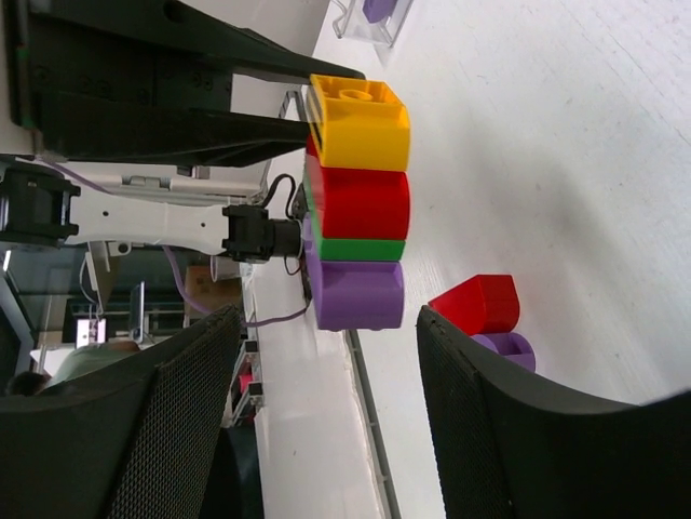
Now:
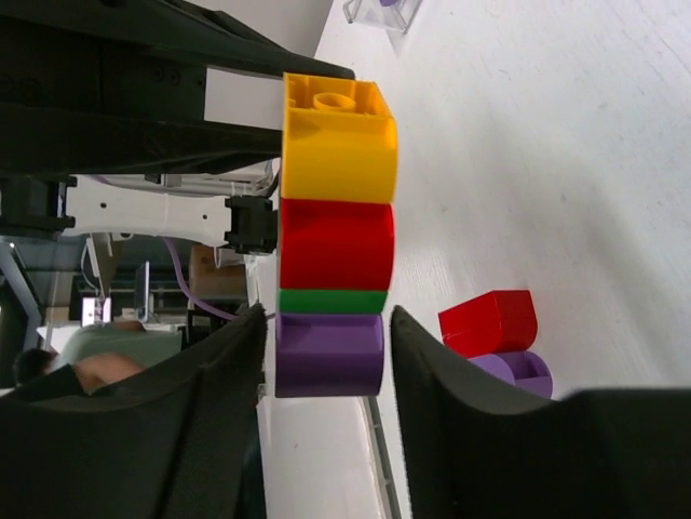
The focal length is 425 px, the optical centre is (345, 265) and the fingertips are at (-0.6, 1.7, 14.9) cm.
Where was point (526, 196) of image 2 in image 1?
[505, 188]
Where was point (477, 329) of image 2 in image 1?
[464, 312]
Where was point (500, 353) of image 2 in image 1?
[486, 333]
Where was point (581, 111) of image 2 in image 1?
[550, 108]
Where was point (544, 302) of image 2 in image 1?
[525, 284]
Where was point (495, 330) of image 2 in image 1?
[480, 311]
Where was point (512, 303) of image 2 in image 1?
[495, 286]
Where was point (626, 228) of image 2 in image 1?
[594, 209]
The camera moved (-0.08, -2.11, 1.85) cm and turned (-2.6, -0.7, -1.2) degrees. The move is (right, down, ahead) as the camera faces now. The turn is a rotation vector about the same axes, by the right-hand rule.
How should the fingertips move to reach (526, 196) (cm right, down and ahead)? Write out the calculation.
Same point in image 1: (505, 188)
Lens distortion: small
Without the rotation = (505, 188) rotated by (2.6, 0.7, 1.2) degrees = (514, 171)
Parallax in y = 171 - 196 = -25 px
Pixels from centre = 171 - 265 = -94 px
Depth = (focal length * move down - pixels from centre * move ahead) / parallax = (425 * (-2.11) - (-94) * 1.85) / (-25) = (-896.75 - (-173.9)) / (-25) = -722.85 / (-25) = 28.9 cm
Right of the camera = (x - centre x) * depth / focal length = (526 - 345) * 28.9 / 425 = 12.3 cm
Down from the camera = (y - centre y) * depth / focal length = (196 - 265) * 28.9 / 425 = -4.7 cm
Offset = (right, down, depth) - fingertips = (12.3, -4.7, 28.9) - (-0.6, 1.7, 14.9) = (12.9, -6.4, 14.0) cm
Is that point where the fingertips would close? no
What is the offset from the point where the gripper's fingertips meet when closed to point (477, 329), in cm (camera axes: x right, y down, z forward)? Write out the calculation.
Same point in image 1: (464, 312)
Lens distortion: small
Without the rotation = (464, 312) rotated by (2.6, 0.7, 1.2) degrees = (468, 295)
Parallax in y = 295 - 329 = -34 px
Pixels from centre = 295 - 265 = 30 px
Depth = (focal length * move down - pixels from centre * move ahead) / parallax = (425 * (-2.11) - 30 * 1.85) / (-34) = (-896.75 - 55.5) / (-34) = -952.25 / (-34) = 28.0 cm
Right of the camera = (x - centre x) * depth / focal length = (477 - 345) * 28.0 / 425 = 8.7 cm
Down from the camera = (y - centre y) * depth / focal length = (329 - 265) * 28.0 / 425 = 4.2 cm
Offset = (right, down, depth) - fingertips = (8.7, 4.2, 28.0) - (-0.6, 1.7, 14.9) = (9.3, 2.5, 13.1) cm
Is that point where the fingertips would close? no
